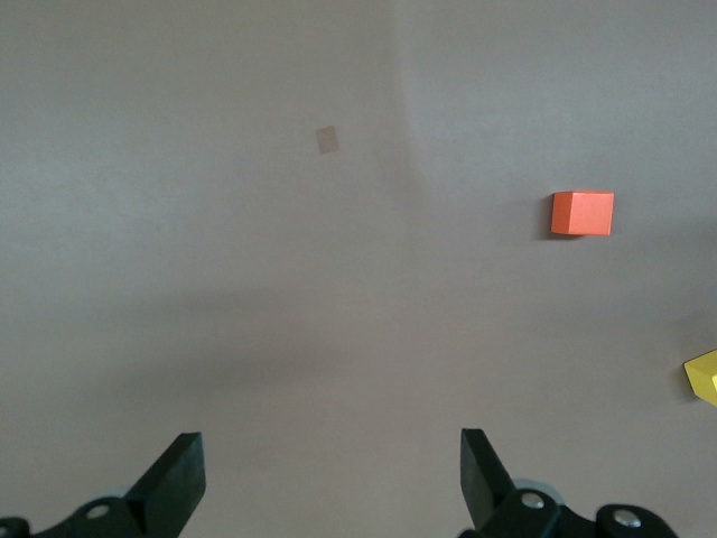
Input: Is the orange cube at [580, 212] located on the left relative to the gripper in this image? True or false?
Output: false
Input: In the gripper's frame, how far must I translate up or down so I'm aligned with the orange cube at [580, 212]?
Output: 4.1 inches up
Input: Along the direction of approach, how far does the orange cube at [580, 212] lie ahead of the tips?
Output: 13.4 inches
